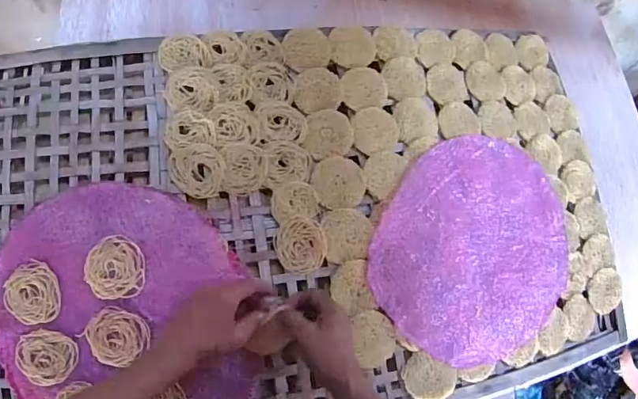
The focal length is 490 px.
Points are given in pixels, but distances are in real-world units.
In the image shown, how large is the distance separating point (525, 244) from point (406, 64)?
345 millimetres

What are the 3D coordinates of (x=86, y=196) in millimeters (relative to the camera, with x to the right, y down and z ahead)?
(-299, 0, 579)

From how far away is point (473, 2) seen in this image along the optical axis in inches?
34.72

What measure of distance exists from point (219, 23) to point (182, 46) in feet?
0.33

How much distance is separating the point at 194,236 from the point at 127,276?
100mm

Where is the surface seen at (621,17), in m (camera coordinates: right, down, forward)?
(0.903, -0.478, 1.137)

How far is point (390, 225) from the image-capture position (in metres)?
0.68

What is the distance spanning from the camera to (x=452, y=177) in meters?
0.72

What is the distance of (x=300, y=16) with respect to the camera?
0.77m

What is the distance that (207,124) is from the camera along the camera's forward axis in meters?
0.67

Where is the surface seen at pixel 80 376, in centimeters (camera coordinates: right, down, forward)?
(-27.7, 22.3, 51.2)

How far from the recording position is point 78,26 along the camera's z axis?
2.243ft

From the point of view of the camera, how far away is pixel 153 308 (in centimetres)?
56.5

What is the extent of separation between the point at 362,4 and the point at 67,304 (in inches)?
27.27

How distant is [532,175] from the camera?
2.495 ft

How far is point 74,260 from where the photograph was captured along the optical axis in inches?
21.57

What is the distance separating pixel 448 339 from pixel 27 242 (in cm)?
58.4

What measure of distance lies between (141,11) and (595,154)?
87.2cm
